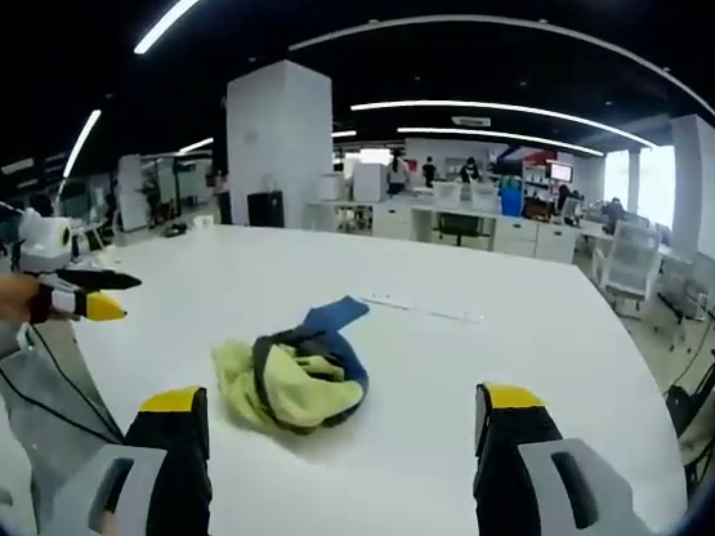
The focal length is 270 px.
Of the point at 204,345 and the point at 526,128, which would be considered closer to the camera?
the point at 204,345

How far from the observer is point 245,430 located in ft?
0.941

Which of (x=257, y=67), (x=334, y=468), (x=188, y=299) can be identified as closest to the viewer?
(x=334, y=468)

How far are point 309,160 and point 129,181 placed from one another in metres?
5.026

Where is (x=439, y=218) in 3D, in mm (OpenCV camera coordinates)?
(1032, -618, 3269)

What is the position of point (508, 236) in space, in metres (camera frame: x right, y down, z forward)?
(1.304, -0.273, 2.094)

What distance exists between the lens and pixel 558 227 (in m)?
1.863

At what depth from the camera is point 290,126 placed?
9.196ft

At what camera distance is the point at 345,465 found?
0.824 feet

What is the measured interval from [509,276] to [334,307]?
58.5 cm

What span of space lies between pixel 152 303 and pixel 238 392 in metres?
0.517

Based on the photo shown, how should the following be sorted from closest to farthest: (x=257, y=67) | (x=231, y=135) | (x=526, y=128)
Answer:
(x=257, y=67), (x=231, y=135), (x=526, y=128)

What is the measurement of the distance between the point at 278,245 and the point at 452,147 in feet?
20.600

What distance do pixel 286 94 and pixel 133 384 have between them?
322.1 cm

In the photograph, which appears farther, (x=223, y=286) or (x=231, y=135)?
(x=231, y=135)

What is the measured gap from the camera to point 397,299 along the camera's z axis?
0.664 metres

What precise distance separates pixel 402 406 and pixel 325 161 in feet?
11.756

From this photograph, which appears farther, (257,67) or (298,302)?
(257,67)

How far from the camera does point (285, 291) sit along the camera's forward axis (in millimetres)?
708

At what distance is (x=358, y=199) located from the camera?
2.697 metres

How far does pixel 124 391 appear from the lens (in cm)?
29.9

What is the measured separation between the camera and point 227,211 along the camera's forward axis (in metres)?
3.457

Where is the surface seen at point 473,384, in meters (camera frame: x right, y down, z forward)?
(0.184, 0.181, 0.374)
